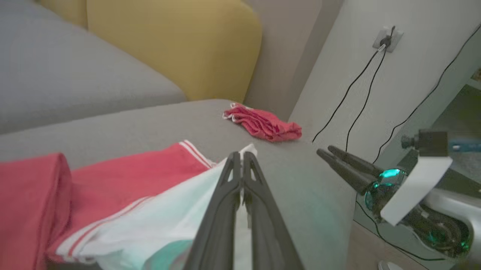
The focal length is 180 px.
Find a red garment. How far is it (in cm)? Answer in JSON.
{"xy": [266, 128], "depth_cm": 43.2}
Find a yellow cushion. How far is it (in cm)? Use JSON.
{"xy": [192, 38], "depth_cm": 65.6}
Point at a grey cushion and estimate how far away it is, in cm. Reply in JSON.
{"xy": [96, 139], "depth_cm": 27.8}
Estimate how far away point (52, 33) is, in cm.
69.7
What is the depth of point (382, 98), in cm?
85.7
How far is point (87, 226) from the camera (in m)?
0.146
